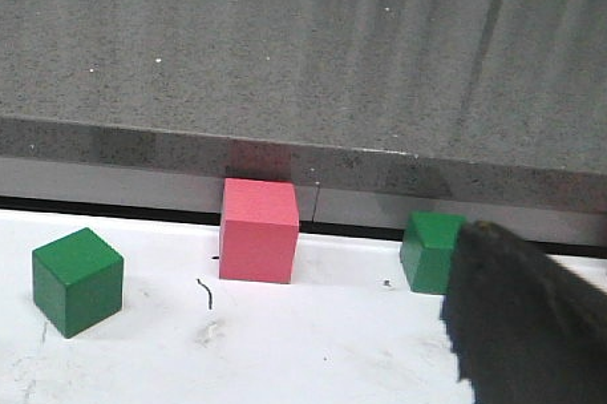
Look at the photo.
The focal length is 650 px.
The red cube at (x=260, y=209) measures 0.06 meters across.
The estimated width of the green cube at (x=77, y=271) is 0.07 meters.
